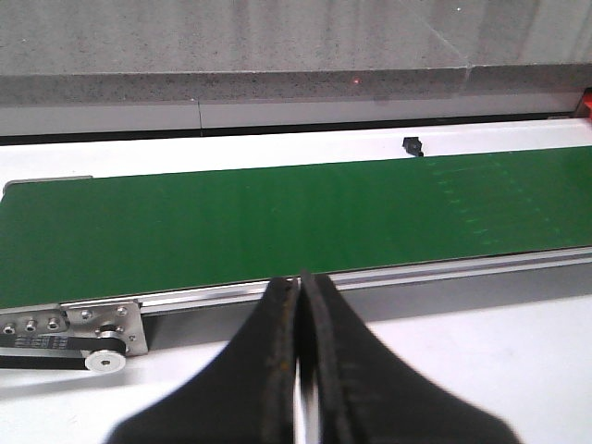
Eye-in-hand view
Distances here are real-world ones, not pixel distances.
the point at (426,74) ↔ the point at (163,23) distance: 40.5 centimeters
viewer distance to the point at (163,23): 70.5 centimeters
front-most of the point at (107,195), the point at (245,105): The point at (107,195)
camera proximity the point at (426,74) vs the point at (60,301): The point at (60,301)
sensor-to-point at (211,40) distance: 66.0 centimeters
